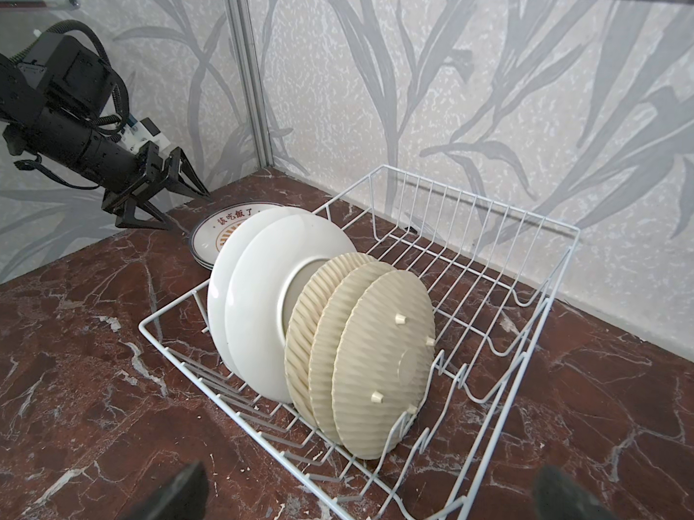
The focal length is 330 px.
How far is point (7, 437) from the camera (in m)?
0.368
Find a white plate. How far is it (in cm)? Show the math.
Location: (301, 240)
Edge pixels: (243, 379), (313, 215)
Apparent size = sqrt((313 - 243)**2 + (379 - 215)**2) = 178 px
True size ~ 17.6 cm
Depth = focal length * true size / apparent size = 330 * 17.6 / 178 = 32.6 cm
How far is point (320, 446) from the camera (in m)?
0.367
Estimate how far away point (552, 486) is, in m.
0.085
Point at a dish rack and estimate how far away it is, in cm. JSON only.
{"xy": [470, 242], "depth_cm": 63.5}
